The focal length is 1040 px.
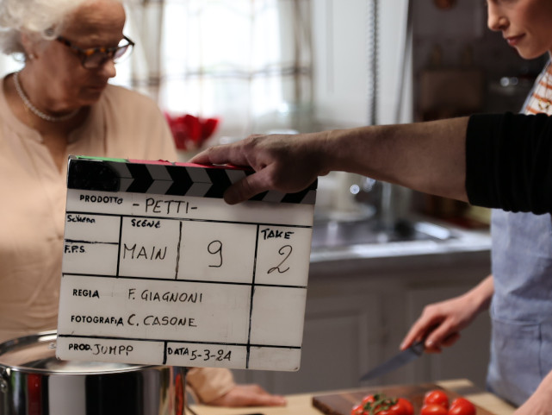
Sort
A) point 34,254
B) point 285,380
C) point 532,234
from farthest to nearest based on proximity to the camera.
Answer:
point 285,380
point 34,254
point 532,234

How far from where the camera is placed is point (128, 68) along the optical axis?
3.66 meters

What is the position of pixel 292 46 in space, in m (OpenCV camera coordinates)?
(0.06, -0.59, 3.83)

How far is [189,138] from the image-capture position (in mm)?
3517

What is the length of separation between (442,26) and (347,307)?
3.77ft

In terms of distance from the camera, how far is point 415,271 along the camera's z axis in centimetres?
313

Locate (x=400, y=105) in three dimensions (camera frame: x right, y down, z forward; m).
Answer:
(0.45, -0.36, 3.71)

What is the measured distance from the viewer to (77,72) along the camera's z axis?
6.67ft

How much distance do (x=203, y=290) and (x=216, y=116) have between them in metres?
2.62

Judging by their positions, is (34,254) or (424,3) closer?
(34,254)

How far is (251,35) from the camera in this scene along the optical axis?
378cm

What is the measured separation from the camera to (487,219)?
11.4 ft

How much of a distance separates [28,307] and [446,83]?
2.10 metres

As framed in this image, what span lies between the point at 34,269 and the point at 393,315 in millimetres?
1390

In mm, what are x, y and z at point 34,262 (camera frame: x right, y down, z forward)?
(-472, 108, 2047)

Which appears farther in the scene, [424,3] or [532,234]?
[424,3]

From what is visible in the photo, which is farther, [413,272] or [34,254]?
[413,272]

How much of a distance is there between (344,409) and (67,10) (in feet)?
3.09

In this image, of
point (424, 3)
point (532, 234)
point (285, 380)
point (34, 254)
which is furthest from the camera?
point (424, 3)

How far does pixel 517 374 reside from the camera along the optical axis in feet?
5.92

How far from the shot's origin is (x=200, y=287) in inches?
47.9

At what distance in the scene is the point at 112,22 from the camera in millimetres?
2073

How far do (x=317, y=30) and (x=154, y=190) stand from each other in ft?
8.98
